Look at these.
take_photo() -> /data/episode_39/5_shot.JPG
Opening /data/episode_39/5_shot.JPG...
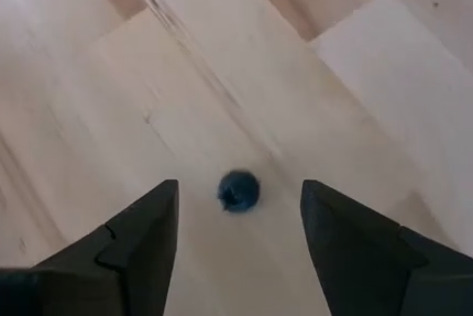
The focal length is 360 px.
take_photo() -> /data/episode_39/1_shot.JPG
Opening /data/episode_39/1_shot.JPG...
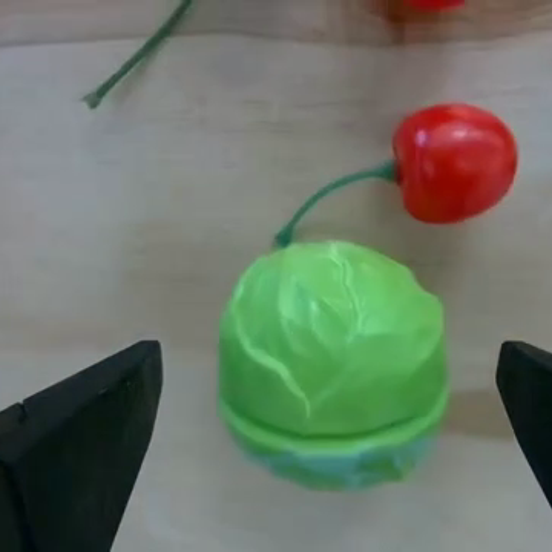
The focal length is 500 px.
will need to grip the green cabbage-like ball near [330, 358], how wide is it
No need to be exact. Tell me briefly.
The green cabbage-like ball near [330, 358]: about 4 centimetres.
